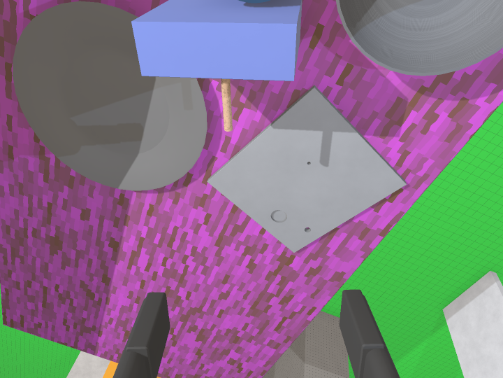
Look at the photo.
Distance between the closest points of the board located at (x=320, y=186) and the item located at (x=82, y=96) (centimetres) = 3.4
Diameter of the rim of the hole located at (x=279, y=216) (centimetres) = 2.5
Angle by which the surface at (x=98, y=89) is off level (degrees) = 0
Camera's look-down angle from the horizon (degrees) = 53
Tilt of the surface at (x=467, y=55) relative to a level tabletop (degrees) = 67
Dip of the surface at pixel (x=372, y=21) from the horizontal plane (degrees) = 47
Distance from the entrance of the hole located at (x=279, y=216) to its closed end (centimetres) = 0.4
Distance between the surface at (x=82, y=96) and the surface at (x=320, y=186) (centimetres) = 34.9
